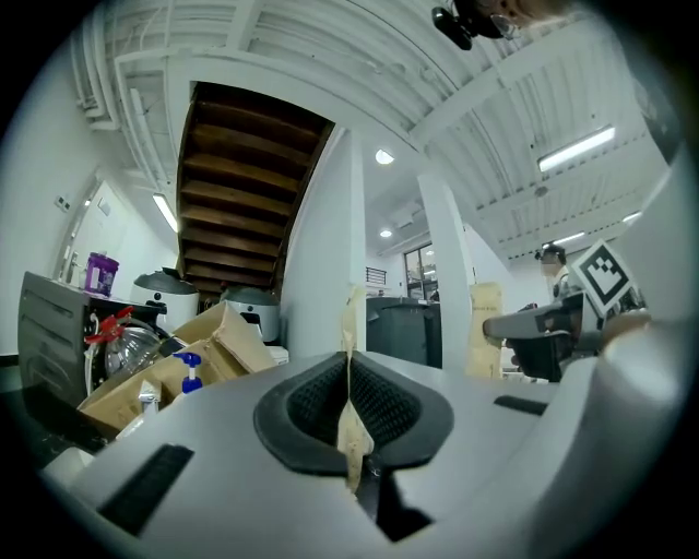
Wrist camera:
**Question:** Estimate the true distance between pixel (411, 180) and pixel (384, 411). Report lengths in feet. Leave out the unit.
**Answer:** 18.8

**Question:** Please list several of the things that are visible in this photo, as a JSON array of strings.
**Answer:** ["wooden staircase", "cardboard box", "purple container", "blue pump top", "ceiling lights", "black and white square marker", "person"]

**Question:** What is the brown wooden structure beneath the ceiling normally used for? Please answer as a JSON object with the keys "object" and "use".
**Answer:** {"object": "staircase", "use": "walking up or down between floors"}

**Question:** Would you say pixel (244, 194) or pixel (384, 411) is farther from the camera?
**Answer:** pixel (244, 194)

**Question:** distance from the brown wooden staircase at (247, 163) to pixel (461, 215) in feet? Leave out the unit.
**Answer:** 9.5

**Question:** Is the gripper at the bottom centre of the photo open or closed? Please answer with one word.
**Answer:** Closed

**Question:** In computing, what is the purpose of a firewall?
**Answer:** Filtering network traffic to block unauthorised access

